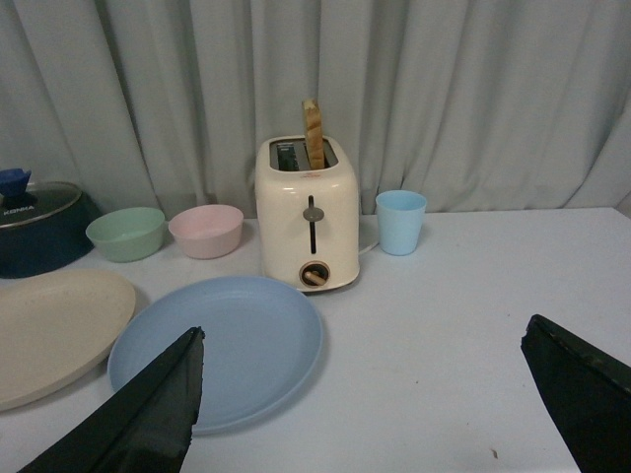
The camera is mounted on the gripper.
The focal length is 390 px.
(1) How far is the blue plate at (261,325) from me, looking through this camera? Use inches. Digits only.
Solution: 18.9
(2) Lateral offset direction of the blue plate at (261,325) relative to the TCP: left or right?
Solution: left
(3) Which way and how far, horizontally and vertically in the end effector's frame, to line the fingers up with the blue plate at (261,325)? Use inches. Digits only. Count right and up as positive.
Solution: -3.0, -10.2
